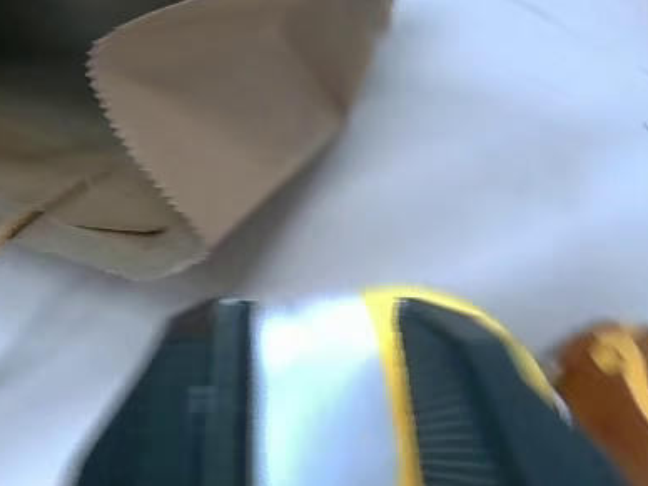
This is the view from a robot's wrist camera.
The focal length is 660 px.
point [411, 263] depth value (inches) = 9
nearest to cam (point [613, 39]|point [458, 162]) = point [458, 162]
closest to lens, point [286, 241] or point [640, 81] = point [286, 241]
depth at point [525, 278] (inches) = 9
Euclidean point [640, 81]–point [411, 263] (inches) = 6
